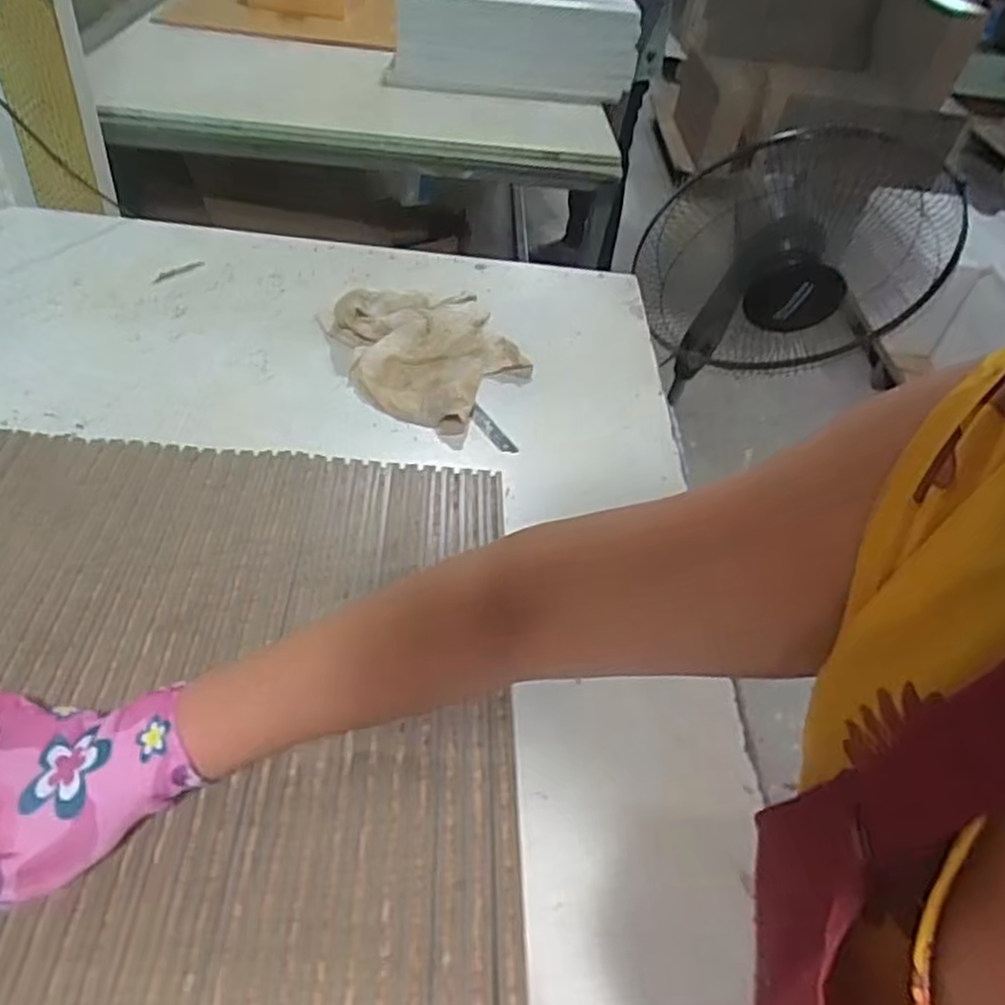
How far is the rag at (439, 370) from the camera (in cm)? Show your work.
Edges: (345, 369), (532, 369)
Physical size ≈ 21.1 cm
Size in pixels = 532 − 345 = 187 px
Focal length ≈ 760 px
Distance = focal length × physical size ÷ size in pixels = 760 × 21.1 ÷ 187 = 85.8 cm
